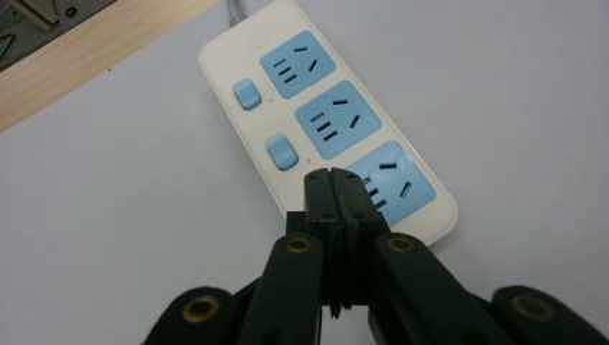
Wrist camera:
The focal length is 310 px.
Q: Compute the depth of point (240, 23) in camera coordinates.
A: Depth: 19.3 centimetres.
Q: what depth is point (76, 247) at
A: 20.1 centimetres from the camera.
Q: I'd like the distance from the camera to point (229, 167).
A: It's roughly 19.8 centimetres from the lens.
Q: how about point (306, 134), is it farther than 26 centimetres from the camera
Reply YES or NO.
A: NO.
